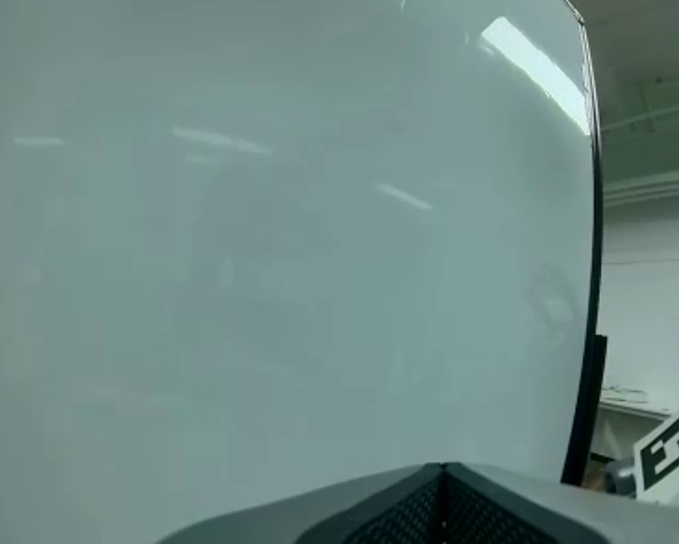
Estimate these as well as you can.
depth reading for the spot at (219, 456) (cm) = 11.7
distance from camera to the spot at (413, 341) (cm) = 15.3
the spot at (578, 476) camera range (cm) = 18.6
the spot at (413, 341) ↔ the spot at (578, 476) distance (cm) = 29.4
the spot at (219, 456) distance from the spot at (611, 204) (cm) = 340.1
